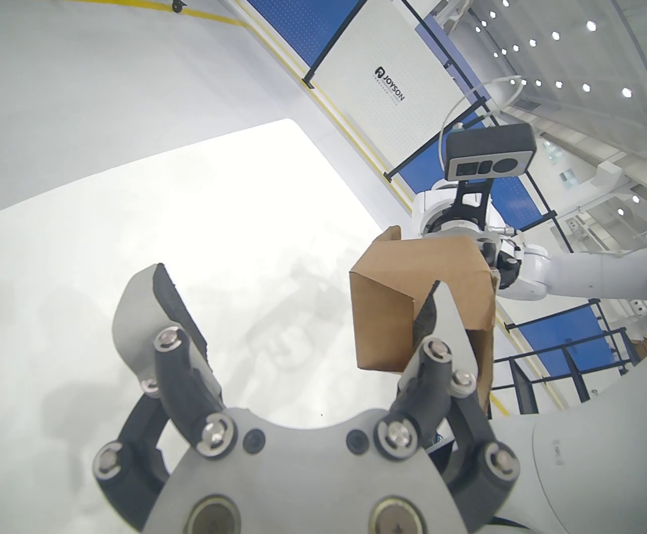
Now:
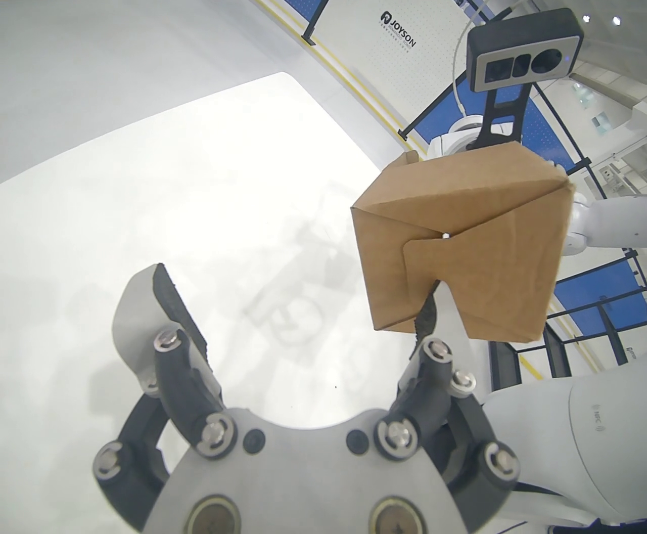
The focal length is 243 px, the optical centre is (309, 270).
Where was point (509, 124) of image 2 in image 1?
[478, 197]
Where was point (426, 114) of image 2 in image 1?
[410, 160]
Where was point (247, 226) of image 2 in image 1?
[249, 256]
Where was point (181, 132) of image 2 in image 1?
[197, 166]
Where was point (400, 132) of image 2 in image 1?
[385, 174]
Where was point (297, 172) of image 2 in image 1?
[296, 209]
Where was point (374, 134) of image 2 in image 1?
[362, 174]
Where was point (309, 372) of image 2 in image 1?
[298, 399]
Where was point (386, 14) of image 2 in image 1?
[380, 69]
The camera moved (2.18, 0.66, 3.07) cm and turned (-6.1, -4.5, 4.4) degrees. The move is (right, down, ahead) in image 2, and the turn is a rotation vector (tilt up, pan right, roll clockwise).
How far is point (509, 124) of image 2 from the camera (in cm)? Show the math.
In image 1: (478, 197)
Lens distortion: too large to triangulate
Depth by eye ≈ 21.7 cm
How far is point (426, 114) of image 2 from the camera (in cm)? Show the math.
In image 1: (410, 160)
Lens distortion: small
Corrected for the turn = (410, 160) rotated by (6.1, 4.5, -4.4) degrees = (429, 113)
Shift in x = 429 - 426 = 3 px, too small to triangulate
Depth by eye ≈ 244.0 cm
